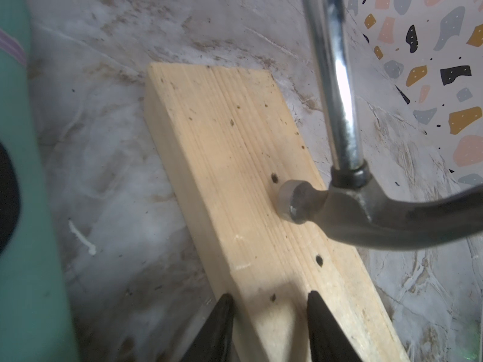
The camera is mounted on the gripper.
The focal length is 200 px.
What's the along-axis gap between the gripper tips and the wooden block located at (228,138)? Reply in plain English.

The approach depth from the fingertips to the wooden block located at (228,138) is about 46 millimeters.

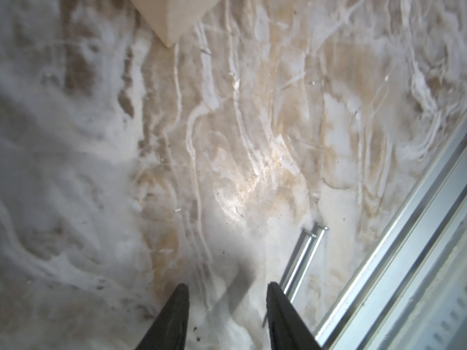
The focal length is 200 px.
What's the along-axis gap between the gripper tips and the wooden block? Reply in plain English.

The approach depth from the fingertips to the wooden block is about 24 millimeters.

